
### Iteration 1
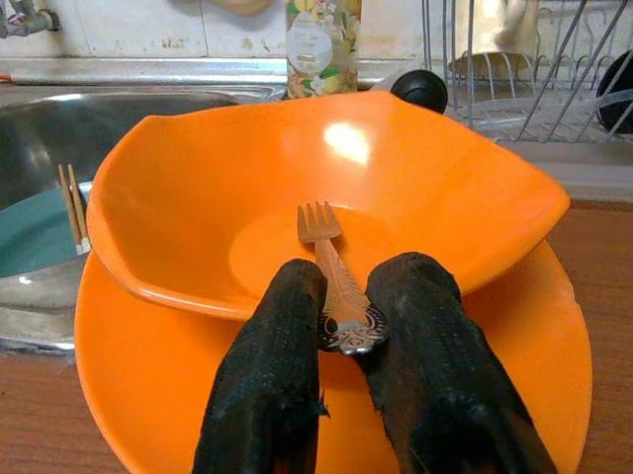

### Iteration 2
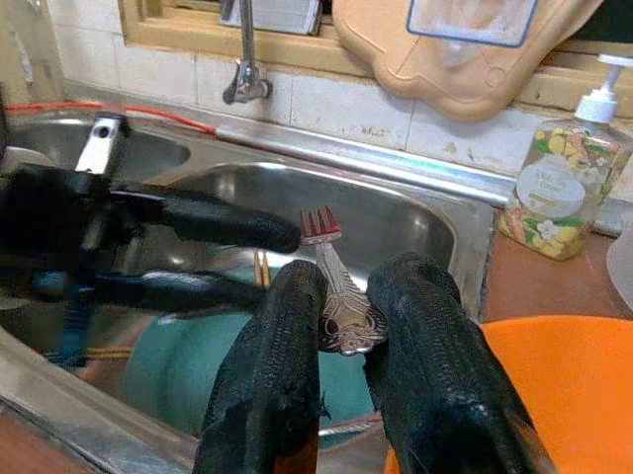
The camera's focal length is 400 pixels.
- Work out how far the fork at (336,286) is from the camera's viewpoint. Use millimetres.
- 111 mm.
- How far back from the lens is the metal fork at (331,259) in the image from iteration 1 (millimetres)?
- 167 mm.
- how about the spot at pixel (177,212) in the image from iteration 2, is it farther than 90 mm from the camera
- Yes.
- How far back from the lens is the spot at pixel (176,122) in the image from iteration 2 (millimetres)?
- 681 mm.
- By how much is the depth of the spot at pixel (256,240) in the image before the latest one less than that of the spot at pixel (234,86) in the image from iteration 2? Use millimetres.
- 329 mm.
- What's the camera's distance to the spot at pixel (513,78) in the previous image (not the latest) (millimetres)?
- 422 mm.
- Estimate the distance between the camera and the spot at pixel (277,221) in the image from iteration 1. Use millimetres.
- 238 mm.
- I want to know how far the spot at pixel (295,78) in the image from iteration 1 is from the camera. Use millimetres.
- 452 mm.
